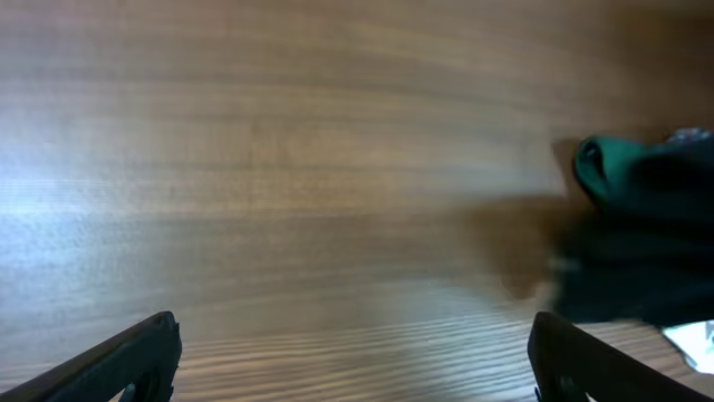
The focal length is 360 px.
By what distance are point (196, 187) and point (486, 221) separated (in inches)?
13.81

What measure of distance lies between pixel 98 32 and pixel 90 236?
0.201m

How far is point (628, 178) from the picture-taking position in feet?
1.654

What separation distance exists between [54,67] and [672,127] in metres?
0.902

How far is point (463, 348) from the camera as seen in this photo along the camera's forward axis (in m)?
0.432

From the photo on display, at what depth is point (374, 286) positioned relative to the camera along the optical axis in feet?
1.335

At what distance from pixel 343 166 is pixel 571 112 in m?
0.392

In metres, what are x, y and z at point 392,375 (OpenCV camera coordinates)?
(0.038, 0.191, 0.397)

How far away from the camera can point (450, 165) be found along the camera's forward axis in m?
0.468

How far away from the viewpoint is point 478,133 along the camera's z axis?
0.492 metres

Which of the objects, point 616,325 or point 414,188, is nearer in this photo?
point 414,188

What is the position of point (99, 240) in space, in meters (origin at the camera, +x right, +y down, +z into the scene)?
(-0.235, 0.035, 0.327)

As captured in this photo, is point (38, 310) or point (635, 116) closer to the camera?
point (38, 310)

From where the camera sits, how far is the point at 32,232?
0.312m

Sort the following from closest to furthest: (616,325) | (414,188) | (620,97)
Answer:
(414,188), (616,325), (620,97)

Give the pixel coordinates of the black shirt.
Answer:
(636, 268)

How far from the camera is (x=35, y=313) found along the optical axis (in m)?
0.303

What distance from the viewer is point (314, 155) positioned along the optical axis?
0.409 meters
